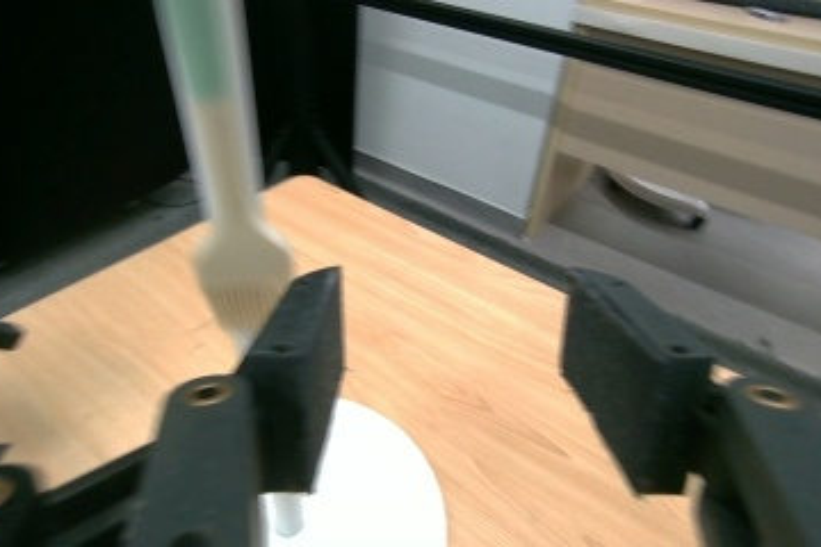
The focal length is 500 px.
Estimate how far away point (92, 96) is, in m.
1.320
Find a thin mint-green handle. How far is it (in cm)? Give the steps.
Position in the image: (206, 69)
Edges: (176, 53), (224, 37)
Span in the image = √((224 - 176)² + (53 - 37)²) = 51 px
True span ≈ 1.3 cm
Distance from the camera = focal length · true span / span in the image = 500 · 1.3 / 51 = 12.7 cm
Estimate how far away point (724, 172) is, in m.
1.228
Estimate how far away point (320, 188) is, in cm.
68.8
